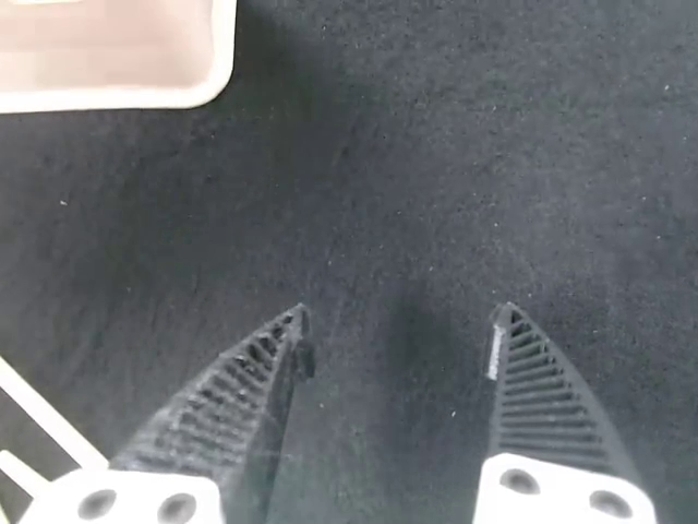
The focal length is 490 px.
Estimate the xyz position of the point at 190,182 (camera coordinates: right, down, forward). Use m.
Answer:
(-0.061, -0.028, 0.175)

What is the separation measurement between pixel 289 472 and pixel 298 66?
0.14m

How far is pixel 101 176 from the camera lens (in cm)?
17.7

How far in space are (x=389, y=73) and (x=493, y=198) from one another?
0.06 metres

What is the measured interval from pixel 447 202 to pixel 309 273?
0.176 ft

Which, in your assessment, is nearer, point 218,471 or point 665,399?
point 218,471

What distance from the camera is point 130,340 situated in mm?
162

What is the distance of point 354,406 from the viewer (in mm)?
154

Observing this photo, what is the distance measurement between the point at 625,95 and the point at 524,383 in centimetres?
13.0

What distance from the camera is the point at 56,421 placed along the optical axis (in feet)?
0.51

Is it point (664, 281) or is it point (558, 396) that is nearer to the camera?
point (558, 396)

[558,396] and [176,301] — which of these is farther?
[176,301]

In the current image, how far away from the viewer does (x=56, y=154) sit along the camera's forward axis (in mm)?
180

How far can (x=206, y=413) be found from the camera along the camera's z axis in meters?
0.09

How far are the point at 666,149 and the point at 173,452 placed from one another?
17.9 cm

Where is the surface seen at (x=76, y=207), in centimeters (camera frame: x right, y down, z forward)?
(-10.1, -1.9, 17.5)

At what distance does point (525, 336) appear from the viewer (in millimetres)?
115

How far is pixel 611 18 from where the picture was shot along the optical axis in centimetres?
18.6

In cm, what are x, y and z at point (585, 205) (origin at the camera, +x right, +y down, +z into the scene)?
(7.6, -1.9, 16.8)

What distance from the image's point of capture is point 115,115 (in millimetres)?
183
